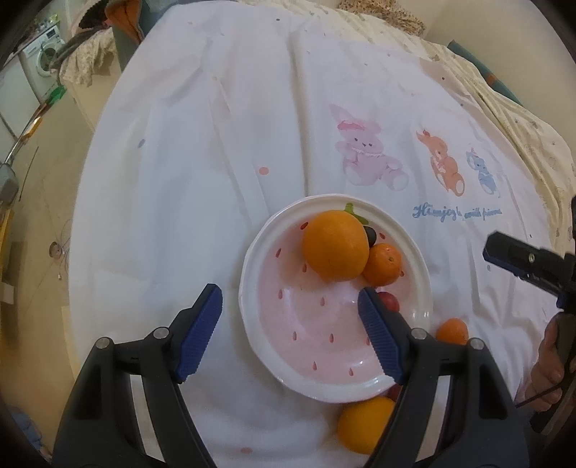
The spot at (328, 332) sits 7.4 inches from the camera.
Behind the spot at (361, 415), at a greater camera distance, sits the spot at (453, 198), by 6.2 inches.
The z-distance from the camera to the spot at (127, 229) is 6.1 inches.
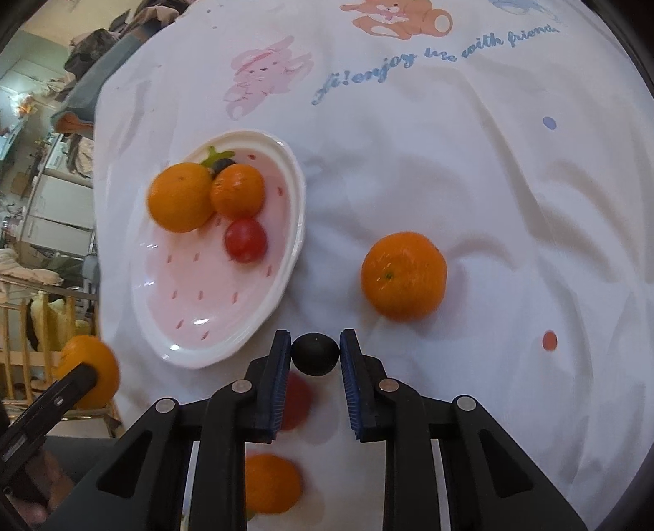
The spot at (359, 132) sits 6.2 inches from the camera.
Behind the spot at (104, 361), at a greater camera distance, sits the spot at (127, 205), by 5.6 inches.
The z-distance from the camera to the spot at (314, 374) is 4.6 inches.
